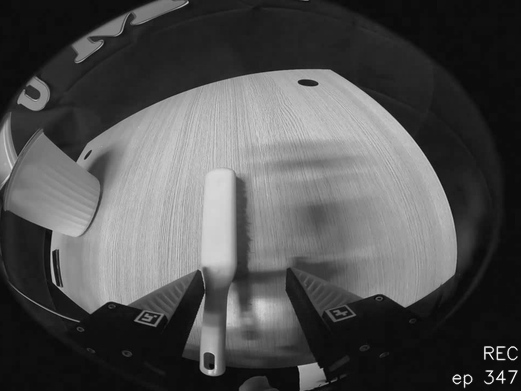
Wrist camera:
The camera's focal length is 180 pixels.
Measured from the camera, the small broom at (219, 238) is 5.7 inches away.
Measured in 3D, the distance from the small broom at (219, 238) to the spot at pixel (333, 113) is 11.4 inches.
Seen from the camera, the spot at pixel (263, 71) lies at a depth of 14.7 inches.
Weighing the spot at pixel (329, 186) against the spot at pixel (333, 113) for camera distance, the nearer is the spot at pixel (329, 186).
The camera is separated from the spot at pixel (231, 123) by 10.7 inches.
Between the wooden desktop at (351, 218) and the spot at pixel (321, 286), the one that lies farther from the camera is the wooden desktop at (351, 218).
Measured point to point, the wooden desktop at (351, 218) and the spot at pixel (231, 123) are 9.7 inches apart.
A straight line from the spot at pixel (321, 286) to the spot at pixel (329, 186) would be 5.1 inches long.
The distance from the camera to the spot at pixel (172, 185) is 9.1 inches.
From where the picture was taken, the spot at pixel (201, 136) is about 10.6 inches away.
